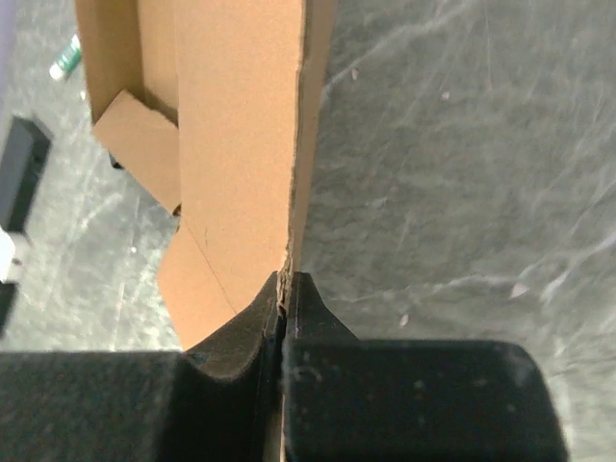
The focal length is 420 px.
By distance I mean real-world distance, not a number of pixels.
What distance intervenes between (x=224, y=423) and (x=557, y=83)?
0.270 meters

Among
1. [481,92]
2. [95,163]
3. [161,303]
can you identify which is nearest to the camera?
[481,92]

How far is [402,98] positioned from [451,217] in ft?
0.305

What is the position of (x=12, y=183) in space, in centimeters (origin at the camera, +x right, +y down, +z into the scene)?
(-45.8, -7.4, 64.0)

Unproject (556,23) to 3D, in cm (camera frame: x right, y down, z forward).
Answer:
(14.7, -12.2, 24.3)

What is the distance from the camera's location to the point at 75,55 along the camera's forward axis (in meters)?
0.579

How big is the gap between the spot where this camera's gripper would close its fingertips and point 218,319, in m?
0.153

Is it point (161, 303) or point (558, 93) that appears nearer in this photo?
point (558, 93)

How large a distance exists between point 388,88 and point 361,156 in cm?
5.3

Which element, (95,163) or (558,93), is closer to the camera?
(558,93)

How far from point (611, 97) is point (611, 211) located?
0.062m

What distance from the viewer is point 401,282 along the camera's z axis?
28.7 centimetres

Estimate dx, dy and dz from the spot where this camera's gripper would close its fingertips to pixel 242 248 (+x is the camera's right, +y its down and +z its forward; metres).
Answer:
(-0.033, -0.008, 0.092)

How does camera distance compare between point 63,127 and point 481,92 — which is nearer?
point 481,92

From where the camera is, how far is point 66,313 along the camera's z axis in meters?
0.557

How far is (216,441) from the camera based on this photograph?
0.046 meters

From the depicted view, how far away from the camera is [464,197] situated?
267 millimetres

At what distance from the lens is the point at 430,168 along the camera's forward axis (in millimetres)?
281

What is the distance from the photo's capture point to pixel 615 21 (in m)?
0.226

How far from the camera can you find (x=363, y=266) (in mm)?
305

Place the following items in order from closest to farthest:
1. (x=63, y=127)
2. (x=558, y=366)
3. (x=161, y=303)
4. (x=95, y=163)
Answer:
1. (x=558, y=366)
2. (x=161, y=303)
3. (x=95, y=163)
4. (x=63, y=127)

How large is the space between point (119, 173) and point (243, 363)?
1.630 feet

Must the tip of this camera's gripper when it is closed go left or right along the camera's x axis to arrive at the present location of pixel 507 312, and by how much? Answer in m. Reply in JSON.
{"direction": "right", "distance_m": 0.124}

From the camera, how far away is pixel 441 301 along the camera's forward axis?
0.271 meters

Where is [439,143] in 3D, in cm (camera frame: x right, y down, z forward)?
(8.8, -5.8, 27.9)

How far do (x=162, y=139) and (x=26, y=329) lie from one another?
0.445 metres

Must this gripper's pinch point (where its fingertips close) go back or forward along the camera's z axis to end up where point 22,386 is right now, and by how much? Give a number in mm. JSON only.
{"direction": "back", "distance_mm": 118}
